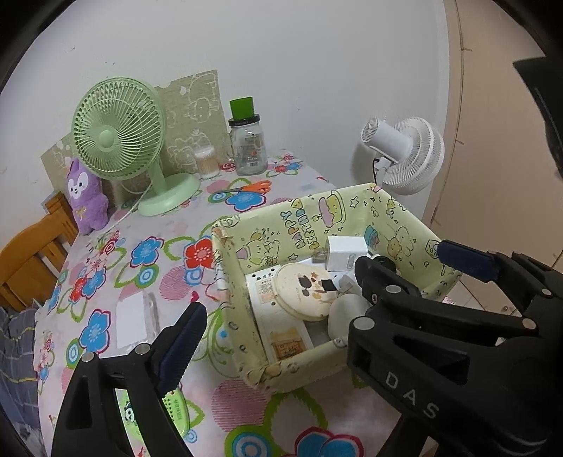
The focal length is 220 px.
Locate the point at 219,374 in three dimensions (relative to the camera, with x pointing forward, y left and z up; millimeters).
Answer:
(190, 67, -134)

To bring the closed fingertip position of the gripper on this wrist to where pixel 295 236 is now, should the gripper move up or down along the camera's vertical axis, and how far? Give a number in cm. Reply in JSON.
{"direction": "up", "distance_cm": 4.5}

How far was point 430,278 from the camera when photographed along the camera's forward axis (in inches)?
7.04

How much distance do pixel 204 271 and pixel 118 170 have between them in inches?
10.82

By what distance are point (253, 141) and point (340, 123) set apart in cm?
37.4

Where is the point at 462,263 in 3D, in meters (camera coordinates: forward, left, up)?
(0.113, -0.125, -0.012)

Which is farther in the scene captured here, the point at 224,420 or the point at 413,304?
the point at 224,420

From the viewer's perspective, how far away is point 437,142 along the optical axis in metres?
0.476

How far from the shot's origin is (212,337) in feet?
0.729

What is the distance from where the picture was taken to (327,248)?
0.249m

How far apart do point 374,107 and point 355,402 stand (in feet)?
2.812

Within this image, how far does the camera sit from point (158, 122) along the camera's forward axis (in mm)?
289

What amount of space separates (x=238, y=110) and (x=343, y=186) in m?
0.552

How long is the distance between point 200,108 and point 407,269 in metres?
0.589

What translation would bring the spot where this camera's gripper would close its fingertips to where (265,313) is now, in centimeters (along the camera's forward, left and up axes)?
(7.9, 1.8, -3.3)

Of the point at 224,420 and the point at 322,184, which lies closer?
the point at 224,420

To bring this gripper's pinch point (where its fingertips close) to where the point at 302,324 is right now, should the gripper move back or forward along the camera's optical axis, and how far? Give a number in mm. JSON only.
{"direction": "forward", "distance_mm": 66}

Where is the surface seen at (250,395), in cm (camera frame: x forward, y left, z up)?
(17.3, 3.3, -14.6)

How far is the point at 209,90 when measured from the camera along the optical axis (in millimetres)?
439

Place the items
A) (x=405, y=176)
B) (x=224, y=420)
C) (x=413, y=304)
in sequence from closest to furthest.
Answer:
(x=413, y=304) < (x=224, y=420) < (x=405, y=176)

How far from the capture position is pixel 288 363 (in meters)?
0.108

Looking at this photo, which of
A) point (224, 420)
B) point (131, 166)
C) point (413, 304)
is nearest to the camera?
point (413, 304)

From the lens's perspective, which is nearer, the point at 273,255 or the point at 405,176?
the point at 273,255

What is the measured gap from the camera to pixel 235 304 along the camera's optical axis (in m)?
0.153

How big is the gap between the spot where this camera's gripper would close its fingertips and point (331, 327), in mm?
85

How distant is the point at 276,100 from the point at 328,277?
53.8cm

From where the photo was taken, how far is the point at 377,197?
23.5cm
